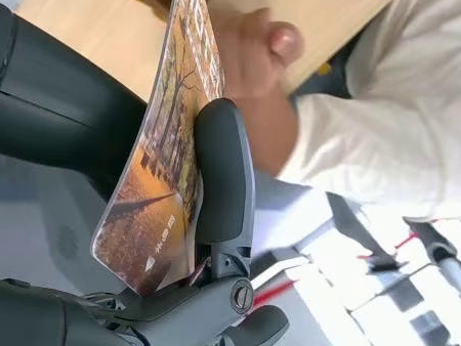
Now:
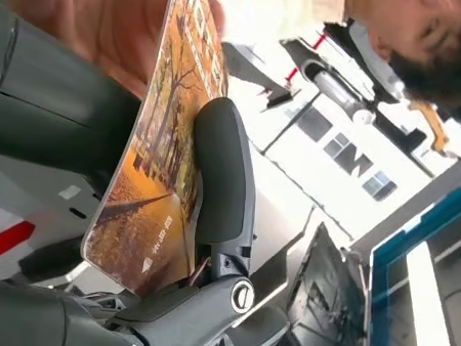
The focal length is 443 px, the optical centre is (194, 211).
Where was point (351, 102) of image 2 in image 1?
out of view
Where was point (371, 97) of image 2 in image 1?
out of view
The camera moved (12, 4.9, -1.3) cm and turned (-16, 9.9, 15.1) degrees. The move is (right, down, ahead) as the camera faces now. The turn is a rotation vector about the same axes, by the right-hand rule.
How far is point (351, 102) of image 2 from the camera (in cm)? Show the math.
Match in image 1: out of view, so can't triangulate
Estimated depth ≈ 184.0 cm
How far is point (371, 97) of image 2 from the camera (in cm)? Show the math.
Match in image 1: out of view, so can't triangulate
Estimated depth ≈ 188.1 cm
